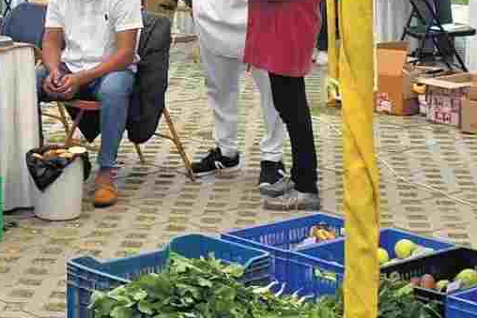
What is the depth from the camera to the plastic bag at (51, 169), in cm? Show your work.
Edges: (26, 168), (91, 168)
Actual span across the line of sight ~ 31.1 cm
Span in pixels = 91 - 26 = 65 px
Focal length ~ 1440 px
Depth = focal length * actual span / span in pixels = 1440 * 31.1 / 65 = 689.0 cm
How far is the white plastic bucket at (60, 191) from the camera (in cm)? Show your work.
Edges: (75, 158), (75, 218)
Actual span across the line of sight ~ 29.1 cm
Span in pixels = 218 - 158 = 60 px
Depth = focal length * actual span / span in pixels = 1440 * 29.1 / 60 = 698.4 cm
